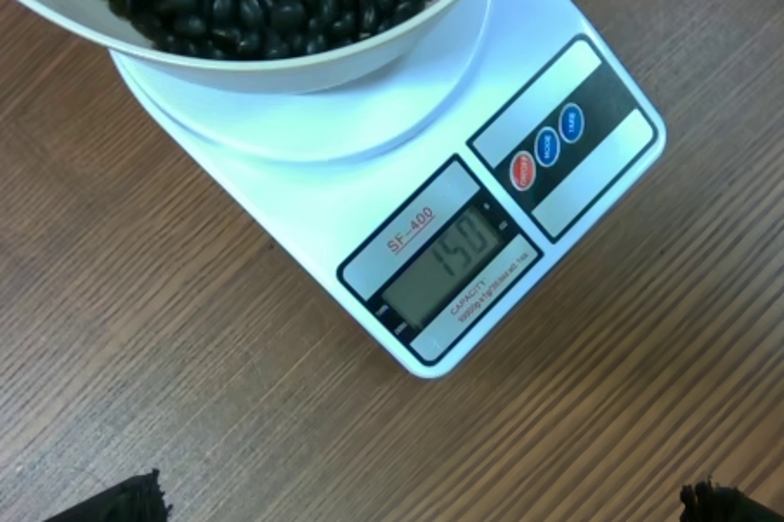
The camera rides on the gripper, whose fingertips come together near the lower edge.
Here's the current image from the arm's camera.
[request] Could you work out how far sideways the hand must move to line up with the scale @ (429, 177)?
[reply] Left 0.004 m
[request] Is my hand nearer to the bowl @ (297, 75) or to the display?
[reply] The bowl
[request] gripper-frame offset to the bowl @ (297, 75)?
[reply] Left 0.036 m, up 0.064 m and forward 0.083 m
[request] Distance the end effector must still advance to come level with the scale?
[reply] 0.151 m
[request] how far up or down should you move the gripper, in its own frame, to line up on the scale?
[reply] Up 0.022 m
